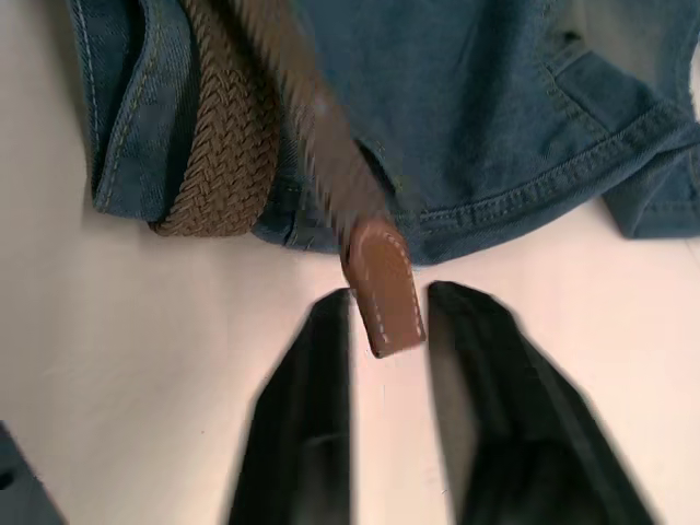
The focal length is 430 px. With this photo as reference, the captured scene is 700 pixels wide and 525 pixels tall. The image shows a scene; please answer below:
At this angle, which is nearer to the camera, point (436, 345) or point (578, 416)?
point (578, 416)

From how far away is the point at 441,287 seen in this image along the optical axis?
8.7 centimetres

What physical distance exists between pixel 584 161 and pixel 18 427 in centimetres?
25.7

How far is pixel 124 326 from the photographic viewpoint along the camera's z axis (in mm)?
148

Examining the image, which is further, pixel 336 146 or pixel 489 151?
pixel 489 151

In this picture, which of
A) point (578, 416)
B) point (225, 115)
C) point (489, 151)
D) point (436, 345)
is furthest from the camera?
point (489, 151)

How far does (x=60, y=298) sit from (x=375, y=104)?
0.485 ft

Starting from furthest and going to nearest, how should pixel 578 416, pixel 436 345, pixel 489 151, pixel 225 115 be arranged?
pixel 489 151 → pixel 225 115 → pixel 436 345 → pixel 578 416

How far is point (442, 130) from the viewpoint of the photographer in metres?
0.211

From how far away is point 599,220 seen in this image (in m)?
0.255

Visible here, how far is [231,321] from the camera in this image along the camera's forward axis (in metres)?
0.162

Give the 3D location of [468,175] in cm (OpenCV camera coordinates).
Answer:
(5.6, -3.9, 20.6)

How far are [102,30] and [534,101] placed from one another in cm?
19.2

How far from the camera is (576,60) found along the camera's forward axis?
0.776 feet

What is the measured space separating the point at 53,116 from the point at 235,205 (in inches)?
2.90

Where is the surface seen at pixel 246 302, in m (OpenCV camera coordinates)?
(-0.041, 0.017, 0.165)

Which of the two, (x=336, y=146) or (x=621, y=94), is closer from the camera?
(x=336, y=146)

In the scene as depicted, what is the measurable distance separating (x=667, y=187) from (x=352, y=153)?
0.260 m

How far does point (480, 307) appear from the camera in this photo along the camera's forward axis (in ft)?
0.259

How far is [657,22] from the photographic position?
1.007 feet

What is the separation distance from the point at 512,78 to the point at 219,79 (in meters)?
0.150

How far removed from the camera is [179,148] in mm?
142

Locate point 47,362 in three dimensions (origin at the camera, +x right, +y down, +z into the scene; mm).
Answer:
(-99, 34, 137)
